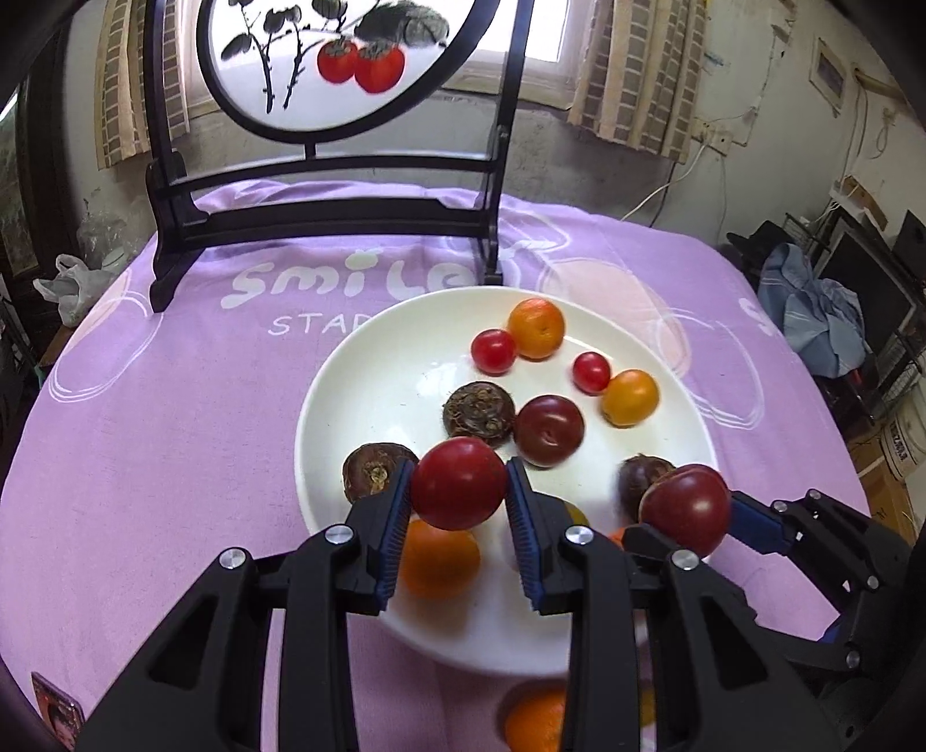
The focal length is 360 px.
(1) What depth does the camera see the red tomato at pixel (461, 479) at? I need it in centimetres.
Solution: 10.4 cm.
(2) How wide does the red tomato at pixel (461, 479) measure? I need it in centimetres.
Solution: Maybe 3.1 cm.
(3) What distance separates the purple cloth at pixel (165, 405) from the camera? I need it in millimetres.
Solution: It's about 197 mm away.
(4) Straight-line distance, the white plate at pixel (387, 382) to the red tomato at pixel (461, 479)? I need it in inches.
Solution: I'd say 5.3 in.
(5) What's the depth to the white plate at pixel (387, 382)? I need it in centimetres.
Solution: Approximately 22.7 cm.
